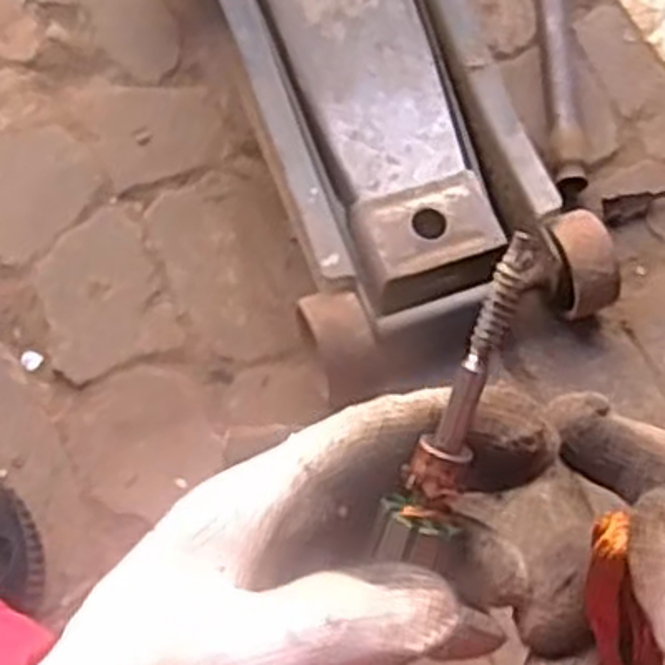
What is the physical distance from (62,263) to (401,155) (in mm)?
304

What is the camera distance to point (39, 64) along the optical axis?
1.048 meters

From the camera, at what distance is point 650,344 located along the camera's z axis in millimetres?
923

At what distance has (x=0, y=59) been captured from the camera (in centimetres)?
104.3

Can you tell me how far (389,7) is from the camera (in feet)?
3.089

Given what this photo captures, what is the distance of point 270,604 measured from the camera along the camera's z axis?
25.8 centimetres

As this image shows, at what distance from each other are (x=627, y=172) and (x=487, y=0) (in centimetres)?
23.8

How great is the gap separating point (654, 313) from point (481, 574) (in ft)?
2.272

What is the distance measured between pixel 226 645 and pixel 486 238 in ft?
2.178

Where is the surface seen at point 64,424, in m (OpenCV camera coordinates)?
(-0.209, 0.072, 0.890)

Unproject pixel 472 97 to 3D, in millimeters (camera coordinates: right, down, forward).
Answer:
(123, -204, 920)

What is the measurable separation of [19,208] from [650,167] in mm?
573

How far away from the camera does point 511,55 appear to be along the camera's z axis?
3.428 feet

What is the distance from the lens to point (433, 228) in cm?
89.7

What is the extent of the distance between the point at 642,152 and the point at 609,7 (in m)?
0.173

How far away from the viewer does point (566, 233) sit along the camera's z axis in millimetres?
861

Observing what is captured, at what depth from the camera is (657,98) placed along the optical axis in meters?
1.022

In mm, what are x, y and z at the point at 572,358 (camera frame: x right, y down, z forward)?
(210, 22, 922)
